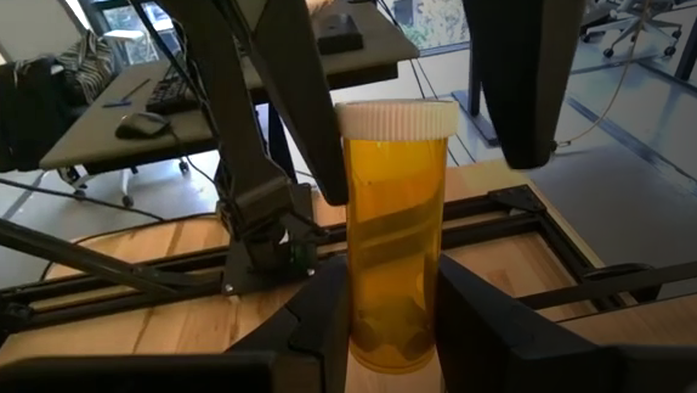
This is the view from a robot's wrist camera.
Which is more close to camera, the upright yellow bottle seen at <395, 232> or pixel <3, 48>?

the upright yellow bottle seen at <395, 232>

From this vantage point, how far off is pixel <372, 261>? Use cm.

8.9 cm

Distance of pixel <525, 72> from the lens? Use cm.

8.5 cm

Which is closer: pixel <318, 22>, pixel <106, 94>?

pixel <318, 22>

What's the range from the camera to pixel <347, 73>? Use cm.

77.8 cm

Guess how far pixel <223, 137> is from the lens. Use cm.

39.6 cm

